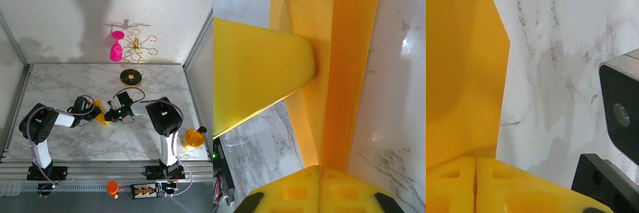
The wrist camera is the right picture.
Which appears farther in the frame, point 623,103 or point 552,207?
point 623,103

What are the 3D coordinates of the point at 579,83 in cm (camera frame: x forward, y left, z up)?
(22.1, -3.1, 1.6)

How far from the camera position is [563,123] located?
0.208 metres

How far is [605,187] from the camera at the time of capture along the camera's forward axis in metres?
0.160

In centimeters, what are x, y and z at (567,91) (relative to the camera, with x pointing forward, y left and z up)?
(20.4, -2.1, 0.9)

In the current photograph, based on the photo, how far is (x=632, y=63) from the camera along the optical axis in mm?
127

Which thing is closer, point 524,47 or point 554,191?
point 554,191

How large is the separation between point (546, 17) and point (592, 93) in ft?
0.338

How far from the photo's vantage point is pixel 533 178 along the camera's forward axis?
0.265ft

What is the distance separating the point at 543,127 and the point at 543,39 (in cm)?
4.9

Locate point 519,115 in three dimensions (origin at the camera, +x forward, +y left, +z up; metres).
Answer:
(0.154, 0.007, -0.004)

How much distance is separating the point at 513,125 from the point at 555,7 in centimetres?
6.7

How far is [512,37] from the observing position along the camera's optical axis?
0.136 m

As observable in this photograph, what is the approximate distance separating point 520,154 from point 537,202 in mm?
88

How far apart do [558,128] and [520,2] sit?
0.295ft

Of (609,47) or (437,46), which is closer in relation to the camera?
(437,46)

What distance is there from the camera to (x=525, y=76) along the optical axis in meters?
0.152

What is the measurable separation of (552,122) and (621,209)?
6.0 cm

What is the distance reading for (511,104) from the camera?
14.6cm

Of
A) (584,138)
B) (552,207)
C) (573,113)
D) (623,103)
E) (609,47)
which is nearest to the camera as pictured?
(552,207)

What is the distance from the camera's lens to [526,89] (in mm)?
156

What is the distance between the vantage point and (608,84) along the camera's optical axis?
0.135 meters

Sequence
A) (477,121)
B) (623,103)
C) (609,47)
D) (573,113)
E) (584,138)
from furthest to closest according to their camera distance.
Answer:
(609,47), (584,138), (573,113), (623,103), (477,121)
